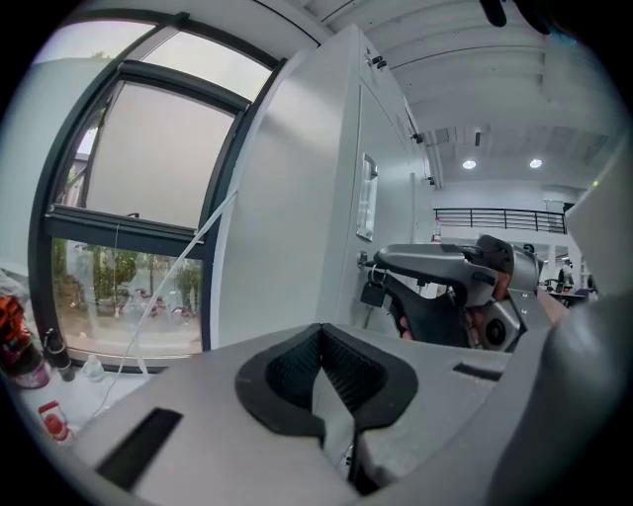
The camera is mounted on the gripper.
est. distance the small dark tag seen at (372, 294) to the surface at (312, 167) = 0.150 m
measured depth of the small dark tag seen at (372, 294) = 0.142 m
the surface at (312, 167) depth from viewpoint = 0.153 m
the surface at (382, 223) distance from viewpoint = 0.206 m
the surface at (346, 357) camera distance = 0.077 m
distance the surface at (377, 296) to the surface at (352, 313) = 0.044 m
